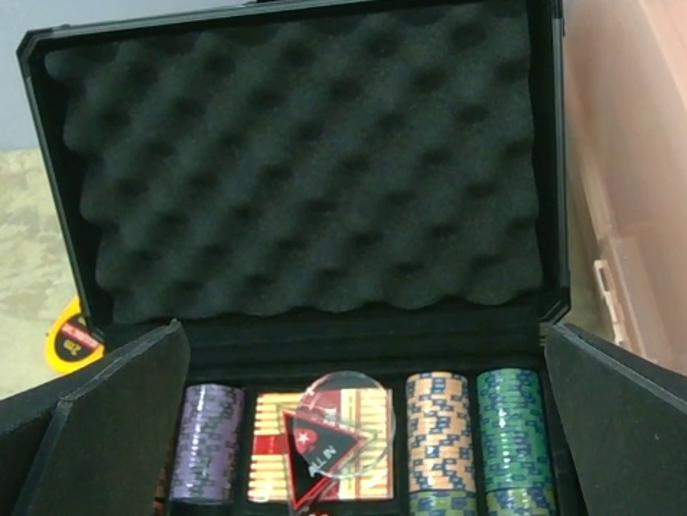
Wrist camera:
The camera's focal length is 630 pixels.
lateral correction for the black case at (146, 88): 137 millimeters left.
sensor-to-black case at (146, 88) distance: 387 millimeters.
